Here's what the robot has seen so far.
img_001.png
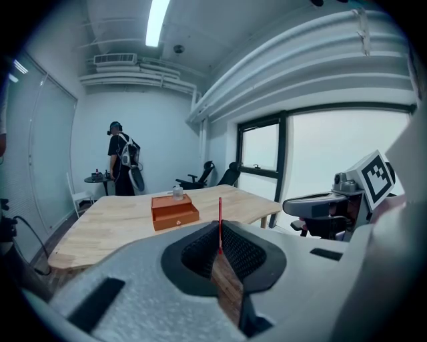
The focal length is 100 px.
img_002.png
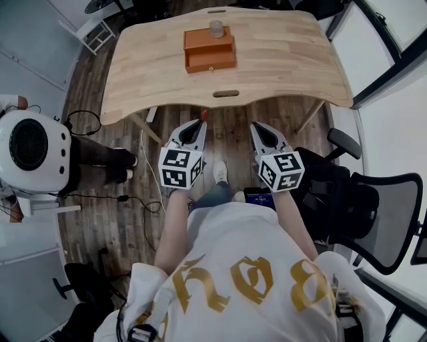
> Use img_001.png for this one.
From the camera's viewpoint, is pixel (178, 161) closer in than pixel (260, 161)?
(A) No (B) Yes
(A)
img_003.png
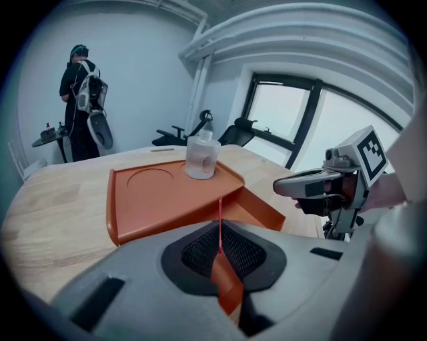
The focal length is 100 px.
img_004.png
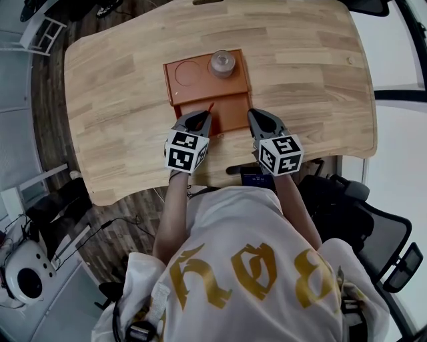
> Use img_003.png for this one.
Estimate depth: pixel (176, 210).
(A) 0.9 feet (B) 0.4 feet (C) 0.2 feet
(B)
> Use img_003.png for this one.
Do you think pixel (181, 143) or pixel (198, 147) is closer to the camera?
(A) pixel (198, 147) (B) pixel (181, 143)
(A)
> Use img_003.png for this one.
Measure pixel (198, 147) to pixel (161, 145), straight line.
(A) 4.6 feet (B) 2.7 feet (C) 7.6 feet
(A)
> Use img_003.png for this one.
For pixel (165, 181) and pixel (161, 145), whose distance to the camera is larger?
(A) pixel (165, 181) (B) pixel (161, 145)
(B)
